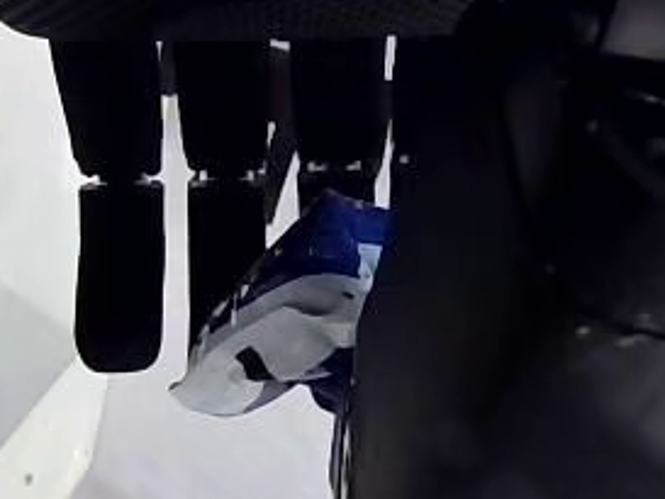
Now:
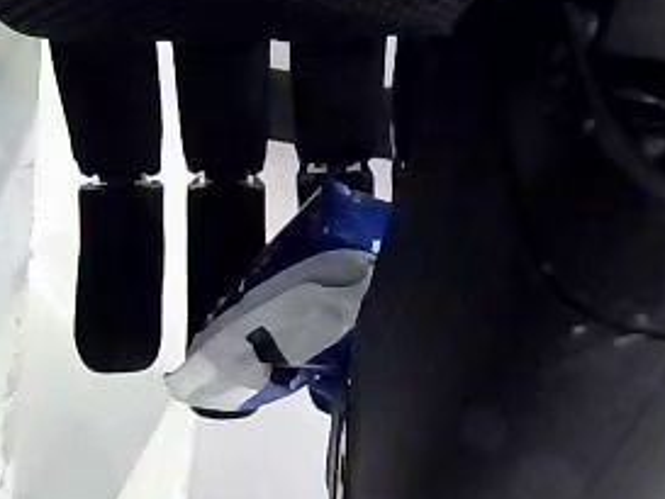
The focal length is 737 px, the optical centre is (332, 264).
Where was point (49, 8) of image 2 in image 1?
on the gripper
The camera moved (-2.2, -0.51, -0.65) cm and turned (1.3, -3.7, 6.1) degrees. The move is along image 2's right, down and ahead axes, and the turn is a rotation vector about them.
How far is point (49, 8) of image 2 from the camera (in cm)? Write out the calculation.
Same point in image 1: it moves with the camera, so can't triangulate
Depth by eye ~ 8.6 cm
